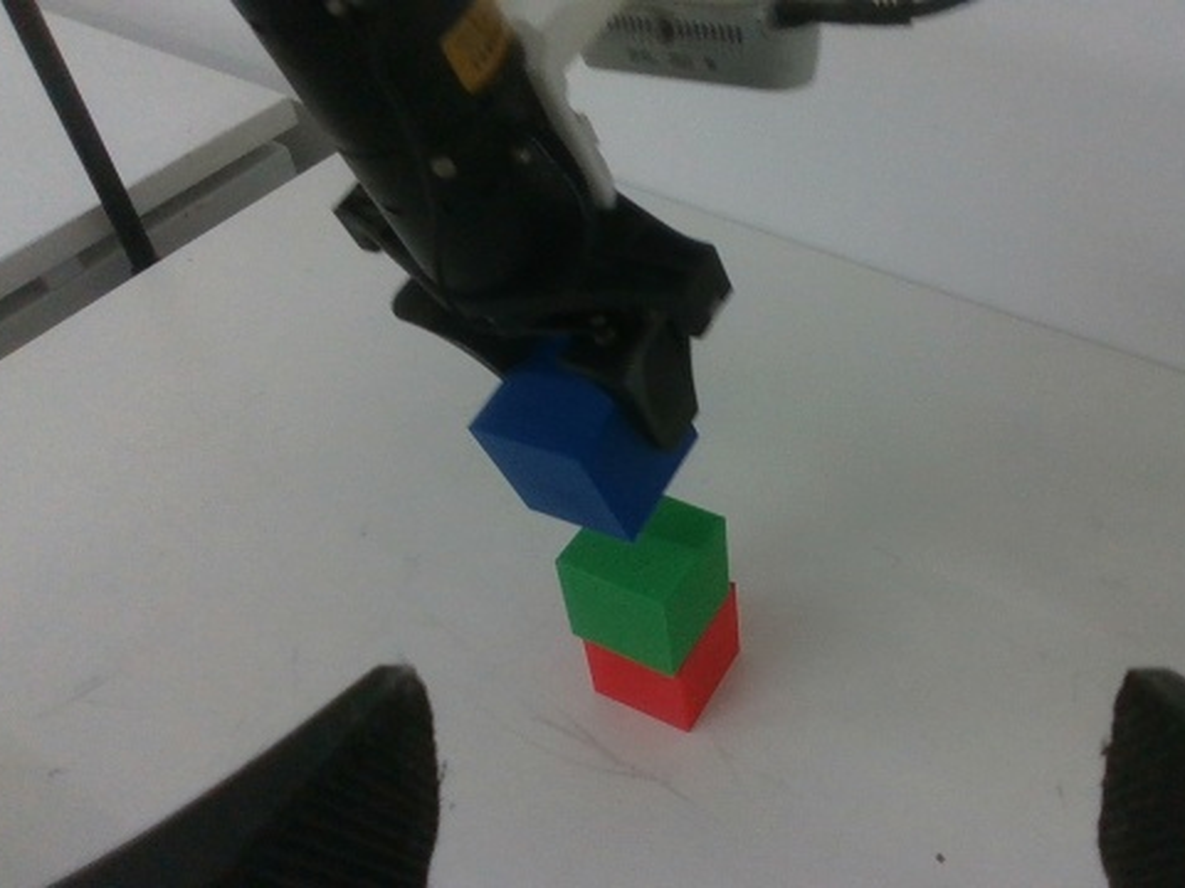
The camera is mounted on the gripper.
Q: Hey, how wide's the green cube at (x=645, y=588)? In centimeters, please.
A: 6.8cm
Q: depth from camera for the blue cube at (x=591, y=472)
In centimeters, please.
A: 36.5cm
